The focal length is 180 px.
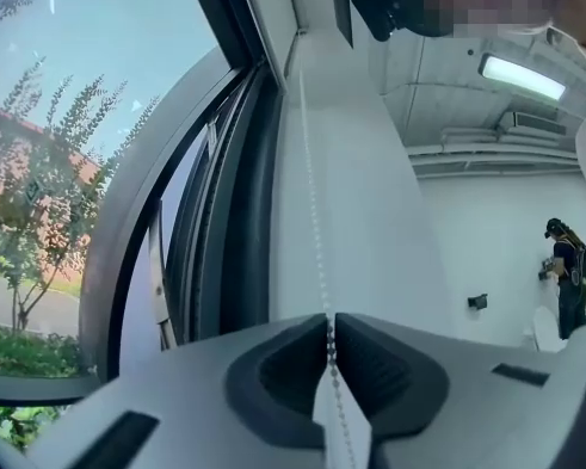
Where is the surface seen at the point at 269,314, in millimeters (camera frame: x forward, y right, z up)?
(226, -33, -103)

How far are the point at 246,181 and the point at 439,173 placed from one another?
7.929 feet

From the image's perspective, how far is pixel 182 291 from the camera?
19.4 centimetres

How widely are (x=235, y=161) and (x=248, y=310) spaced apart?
20.8 cm

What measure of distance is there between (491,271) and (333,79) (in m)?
2.32

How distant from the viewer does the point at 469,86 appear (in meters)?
0.88

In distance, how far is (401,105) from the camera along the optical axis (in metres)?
1.28

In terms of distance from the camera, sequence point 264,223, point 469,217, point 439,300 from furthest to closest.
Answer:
point 469,217 > point 264,223 > point 439,300

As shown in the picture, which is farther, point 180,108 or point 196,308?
point 180,108

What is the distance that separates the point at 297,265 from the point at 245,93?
0.34 metres

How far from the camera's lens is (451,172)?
5.318ft

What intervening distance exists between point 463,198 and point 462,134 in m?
0.79

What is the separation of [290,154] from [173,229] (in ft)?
0.79

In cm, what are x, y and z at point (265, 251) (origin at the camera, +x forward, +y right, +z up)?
(24.7, -3.8, -2.3)

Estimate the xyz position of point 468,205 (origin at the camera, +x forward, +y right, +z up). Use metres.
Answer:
(1.501, 2.066, 0.334)

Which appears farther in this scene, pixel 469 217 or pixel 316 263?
pixel 469 217

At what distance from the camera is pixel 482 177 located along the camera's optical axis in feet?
5.01

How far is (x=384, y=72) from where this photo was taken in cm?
103.9

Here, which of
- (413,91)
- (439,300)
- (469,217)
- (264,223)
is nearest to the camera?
(439,300)

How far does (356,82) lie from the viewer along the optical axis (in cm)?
34.5

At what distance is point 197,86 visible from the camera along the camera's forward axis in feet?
1.03

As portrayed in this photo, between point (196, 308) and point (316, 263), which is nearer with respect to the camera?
point (196, 308)

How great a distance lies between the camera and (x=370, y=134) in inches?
10.76
